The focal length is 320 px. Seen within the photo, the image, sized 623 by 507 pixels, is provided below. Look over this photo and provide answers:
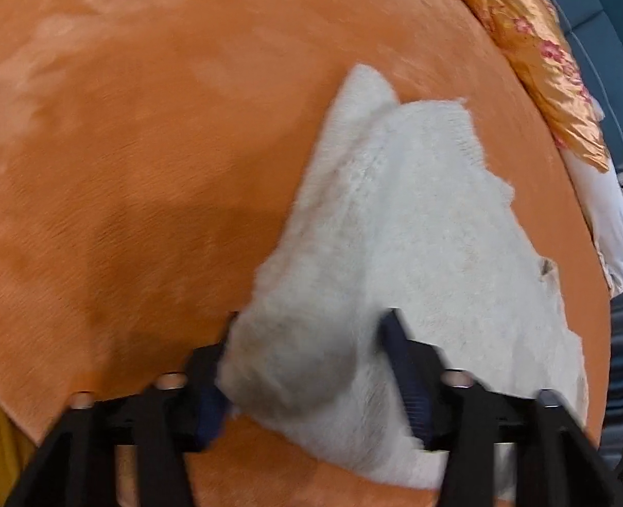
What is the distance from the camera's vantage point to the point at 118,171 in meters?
0.11

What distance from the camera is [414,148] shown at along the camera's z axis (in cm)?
18.6

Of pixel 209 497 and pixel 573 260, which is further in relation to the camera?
pixel 573 260

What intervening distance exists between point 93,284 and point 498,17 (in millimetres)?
1028

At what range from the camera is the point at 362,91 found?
0.19 metres

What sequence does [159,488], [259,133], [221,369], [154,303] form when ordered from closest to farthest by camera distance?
[159,488] → [221,369] → [154,303] → [259,133]

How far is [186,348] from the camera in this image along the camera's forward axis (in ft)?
0.38

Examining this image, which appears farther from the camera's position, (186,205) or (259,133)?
(259,133)

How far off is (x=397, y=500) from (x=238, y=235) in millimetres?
189

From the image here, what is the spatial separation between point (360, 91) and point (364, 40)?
105 millimetres

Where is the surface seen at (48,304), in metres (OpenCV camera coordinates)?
(-0.099, 0.020, 0.089)

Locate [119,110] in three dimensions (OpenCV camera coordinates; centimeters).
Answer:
(-8.8, -6.4, 11.6)

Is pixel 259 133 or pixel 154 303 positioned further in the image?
pixel 259 133

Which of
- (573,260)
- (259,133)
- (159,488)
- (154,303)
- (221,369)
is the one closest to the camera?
(159,488)

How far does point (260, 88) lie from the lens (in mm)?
164

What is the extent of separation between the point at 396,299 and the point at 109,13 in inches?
8.87

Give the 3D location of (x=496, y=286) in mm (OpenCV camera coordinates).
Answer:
(143, 27, 217)

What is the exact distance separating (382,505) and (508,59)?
40.16 inches

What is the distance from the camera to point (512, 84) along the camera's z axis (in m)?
0.58

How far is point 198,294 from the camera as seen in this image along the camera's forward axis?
4.85 inches

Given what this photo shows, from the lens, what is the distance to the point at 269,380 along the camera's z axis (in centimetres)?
10.2

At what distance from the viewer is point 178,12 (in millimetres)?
141

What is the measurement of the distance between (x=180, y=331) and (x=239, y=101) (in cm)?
11.8
